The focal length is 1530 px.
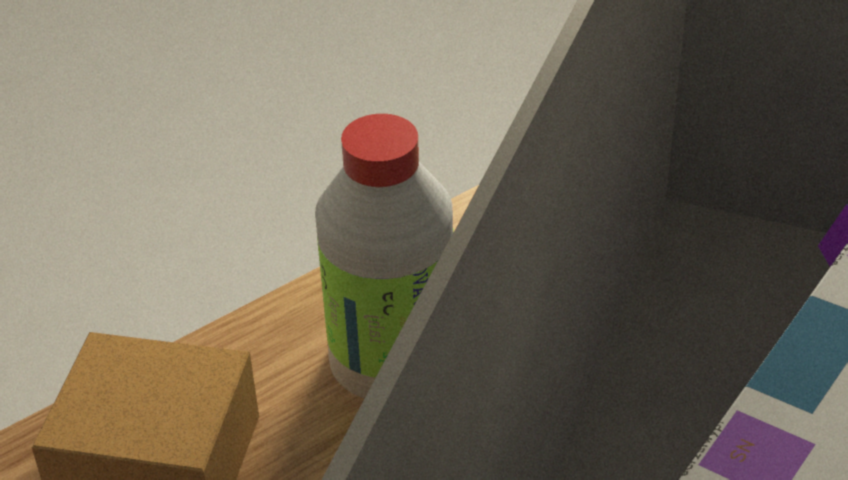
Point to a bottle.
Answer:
(376, 243)

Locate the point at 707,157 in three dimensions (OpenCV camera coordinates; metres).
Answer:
(0.133, -0.039, 0.719)

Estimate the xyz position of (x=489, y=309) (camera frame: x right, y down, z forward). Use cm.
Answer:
(1.9, 2.0, 43.9)

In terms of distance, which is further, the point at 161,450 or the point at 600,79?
the point at 161,450

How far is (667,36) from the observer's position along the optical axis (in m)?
0.639

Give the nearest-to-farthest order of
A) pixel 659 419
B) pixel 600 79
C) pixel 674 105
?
pixel 600 79 < pixel 659 419 < pixel 674 105

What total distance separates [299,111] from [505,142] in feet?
4.630

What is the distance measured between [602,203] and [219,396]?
168 mm

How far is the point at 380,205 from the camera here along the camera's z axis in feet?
1.948

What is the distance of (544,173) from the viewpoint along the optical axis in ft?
1.541

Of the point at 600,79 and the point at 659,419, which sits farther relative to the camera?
the point at 659,419

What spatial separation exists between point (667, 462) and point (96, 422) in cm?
22.9

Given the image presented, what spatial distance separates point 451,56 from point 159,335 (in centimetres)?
56.6

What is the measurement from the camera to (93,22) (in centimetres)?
198.0

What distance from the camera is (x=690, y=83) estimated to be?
2.282ft

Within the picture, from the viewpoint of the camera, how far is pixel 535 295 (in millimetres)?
497

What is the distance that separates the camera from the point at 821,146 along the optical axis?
69.2 centimetres

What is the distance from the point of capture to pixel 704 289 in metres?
0.696
